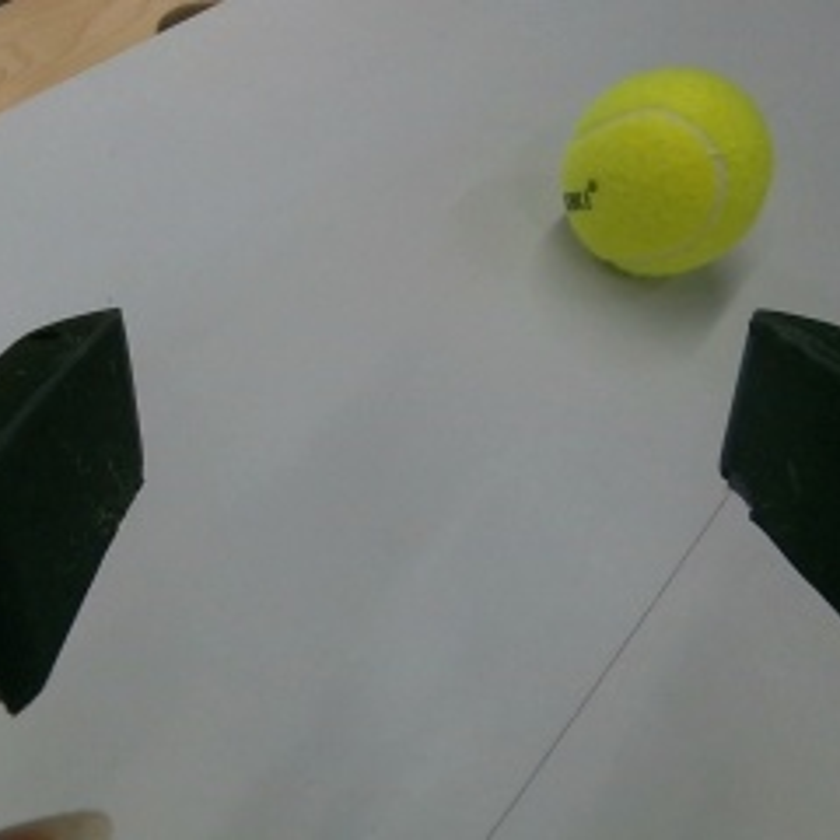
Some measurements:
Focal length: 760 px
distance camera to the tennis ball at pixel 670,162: 23 cm
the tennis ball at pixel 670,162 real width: 6 cm
